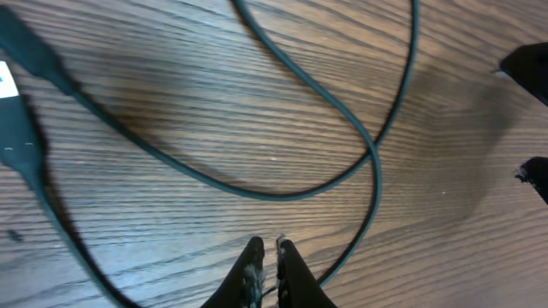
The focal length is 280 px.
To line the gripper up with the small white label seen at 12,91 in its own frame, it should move 10.1 cm left and 4.7 cm up.
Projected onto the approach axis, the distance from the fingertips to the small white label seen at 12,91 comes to 3.6 cm.
